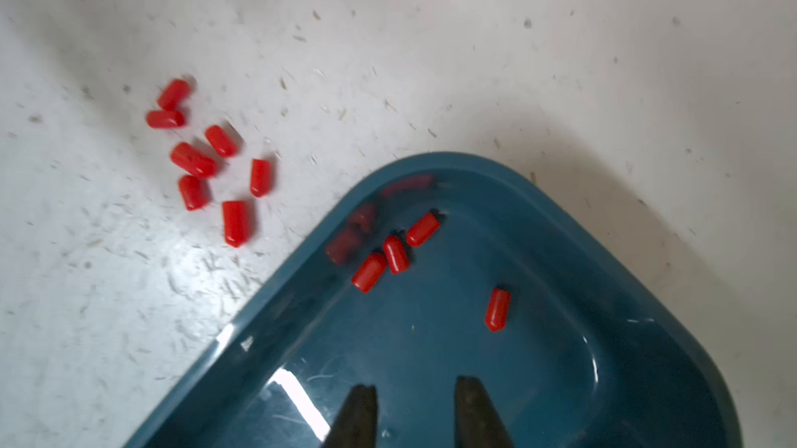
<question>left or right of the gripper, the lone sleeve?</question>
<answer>right</answer>
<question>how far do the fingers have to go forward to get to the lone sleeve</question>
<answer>73 mm</answer>
